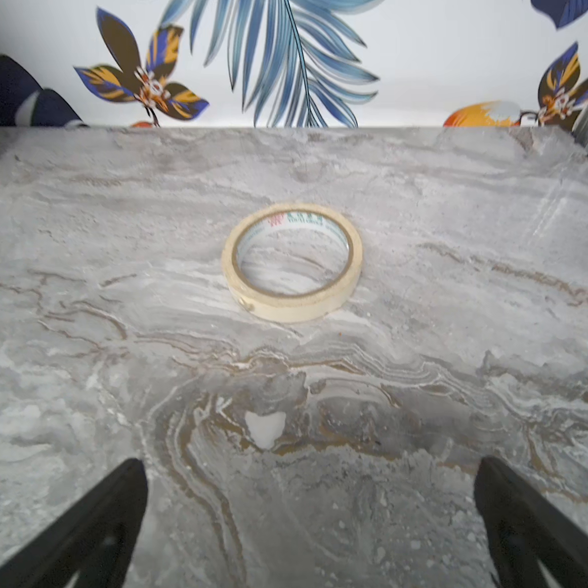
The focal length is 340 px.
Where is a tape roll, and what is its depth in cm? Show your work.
Position in the image: (278, 307)
Edge pixels: (221, 263), (362, 263)
Apparent size = 362 - 221 = 141 px
Physical size: about 9.4 cm
Depth = focal length * physical size / apparent size = 340 * 9.4 / 141 = 22.7 cm
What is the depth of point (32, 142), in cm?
36.5
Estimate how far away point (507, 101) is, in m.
0.387
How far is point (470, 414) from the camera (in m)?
0.180
